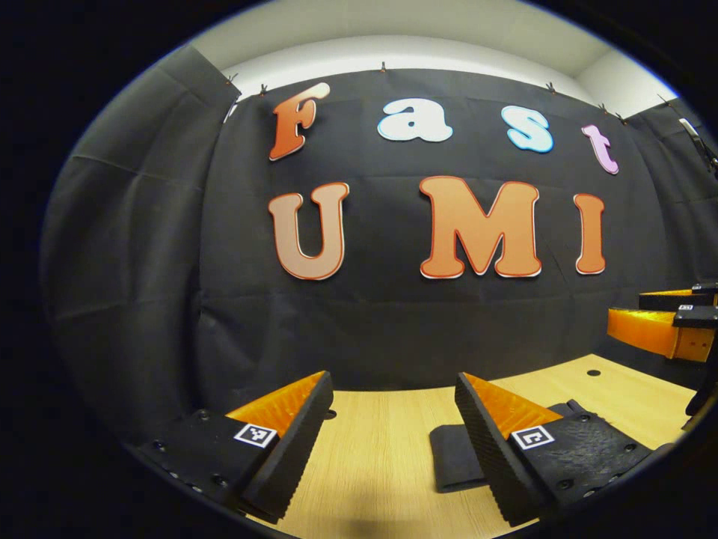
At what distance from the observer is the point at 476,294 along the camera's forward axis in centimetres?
53.2

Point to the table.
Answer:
(380, 449)

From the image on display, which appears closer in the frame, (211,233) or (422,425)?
(422,425)

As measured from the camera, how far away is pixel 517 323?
1.694 ft

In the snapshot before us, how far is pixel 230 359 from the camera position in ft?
2.295

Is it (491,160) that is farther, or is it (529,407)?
(491,160)

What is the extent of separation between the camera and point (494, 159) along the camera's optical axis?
0.491 metres

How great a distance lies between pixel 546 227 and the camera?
0.481m

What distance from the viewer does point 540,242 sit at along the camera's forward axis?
19.24 inches

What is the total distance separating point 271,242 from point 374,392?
0.556m

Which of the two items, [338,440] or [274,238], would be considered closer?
[338,440]

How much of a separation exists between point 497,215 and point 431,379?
0.532 meters

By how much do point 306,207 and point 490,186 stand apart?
48.3cm

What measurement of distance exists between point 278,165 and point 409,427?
0.845 m

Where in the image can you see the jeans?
(453, 461)

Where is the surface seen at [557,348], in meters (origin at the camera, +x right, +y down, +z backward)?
(0.595, 0.277, -0.504)

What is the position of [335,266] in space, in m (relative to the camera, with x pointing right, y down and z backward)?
(-0.060, -0.010, -0.604)

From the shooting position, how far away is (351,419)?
454 mm

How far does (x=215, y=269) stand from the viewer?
68.9 centimetres
